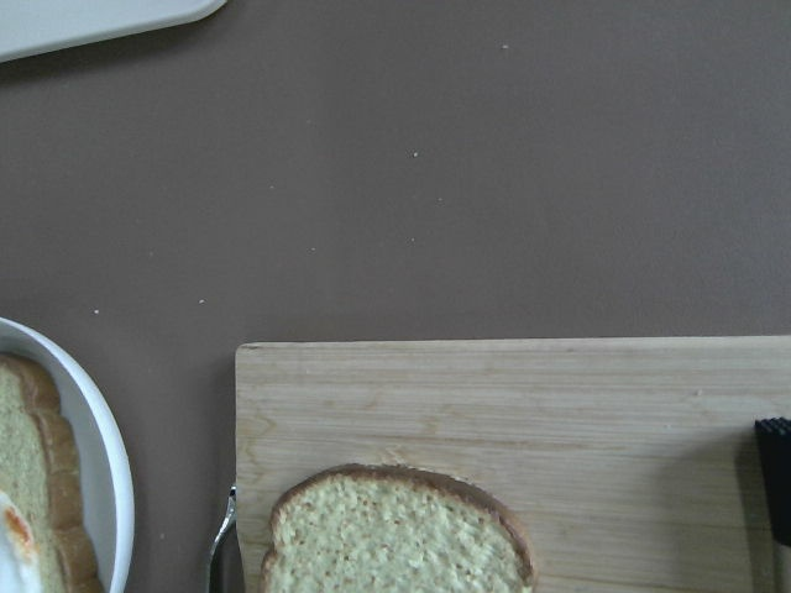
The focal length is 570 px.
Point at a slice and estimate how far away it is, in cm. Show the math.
Pixel: (359, 528)
Edges: (272, 528), (522, 528)
Apparent size = 522 − 272 = 250 px
Actual size ≈ 9.5 cm
Distance from the camera = focal length × actual size ÷ apparent size = 570 × 9.5 ÷ 250 = 21.7 cm
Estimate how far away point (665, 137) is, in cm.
22.5
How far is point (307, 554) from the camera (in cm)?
21.8
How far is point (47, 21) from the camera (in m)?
0.321
